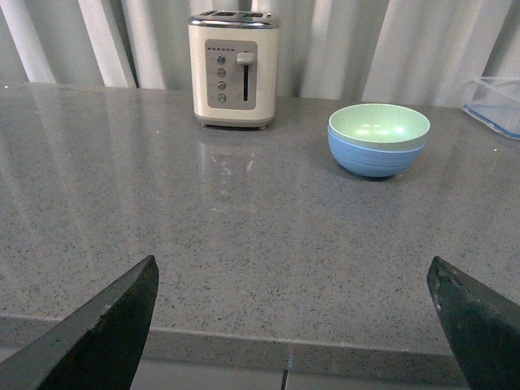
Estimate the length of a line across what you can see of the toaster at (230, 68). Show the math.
Physical size ~ 14.0 cm
Edge pixels: (191, 67), (275, 70)
Size in pixels = sqrt((275 - 191)**2 + (70 - 67)**2) = 84 px
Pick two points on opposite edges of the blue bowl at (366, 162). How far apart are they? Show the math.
Physical size ~ 10.7 cm
Edge pixels: (330, 151), (412, 161)
Size in pixels = sqrt((412 - 330)**2 + (161 - 151)**2) = 83 px
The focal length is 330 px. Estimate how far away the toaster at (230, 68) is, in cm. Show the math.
Distance from the camera = focal length * physical size / size in pixels = 330 * 14.0 / 84 = 55.0 cm
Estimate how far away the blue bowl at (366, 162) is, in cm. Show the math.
Distance from the camera = focal length * physical size / size in pixels = 330 * 10.7 / 83 = 42.5 cm
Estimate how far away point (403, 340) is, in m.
0.242
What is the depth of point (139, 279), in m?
0.085
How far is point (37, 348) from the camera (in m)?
0.063
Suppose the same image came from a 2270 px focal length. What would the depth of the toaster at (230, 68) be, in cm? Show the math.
Distance from the camera = focal length * physical size / size in pixels = 2270 * 14.0 / 84 = 378.3 cm
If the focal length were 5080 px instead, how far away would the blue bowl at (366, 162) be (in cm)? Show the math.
Distance from the camera = focal length * physical size / size in pixels = 5080 * 10.7 / 83 = 654.9 cm
